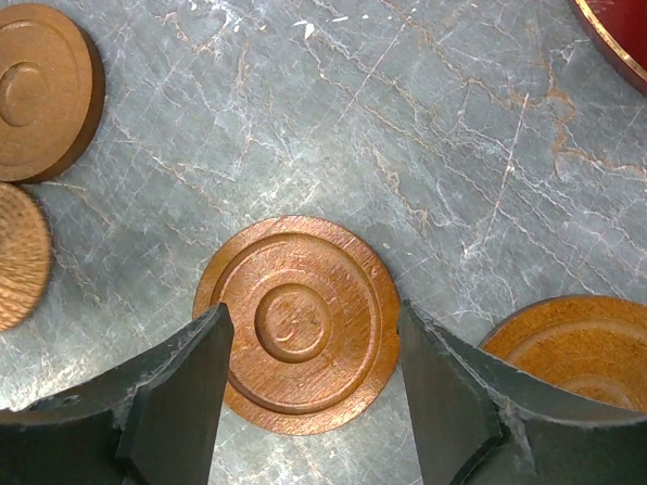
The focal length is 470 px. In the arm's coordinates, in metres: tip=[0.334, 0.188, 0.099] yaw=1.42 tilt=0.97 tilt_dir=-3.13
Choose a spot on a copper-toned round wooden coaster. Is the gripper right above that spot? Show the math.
Copper-toned round wooden coaster: at (300, 281)
Spot straight below the gripper: (353, 306)
Offset right in the picture ≈ -0.027 m
Offset up in the picture ≈ 0.012 m
Picture right, in the arm's axes = (cos(yaw), sin(yaw)) = (cos(1.42), sin(1.42)) = (0.150, 0.989)
Picture up, in the arm's axes = (-sin(yaw), cos(yaw)) = (-0.989, 0.150)
Move = offset right × picture right + offset up × picture up = -0.027 × (0.150, 0.989) + 0.012 × (-0.989, 0.150) = (-0.016, -0.025) m
Goal = tip + move = (0.334, 0.188) + (-0.016, -0.025) = (0.318, 0.163) m
Length of the move = √((-0.016)² + (-0.025)²) = 0.030 m
Lined up (within 0.02 m)? 0.030 ≥ 0.02, so no
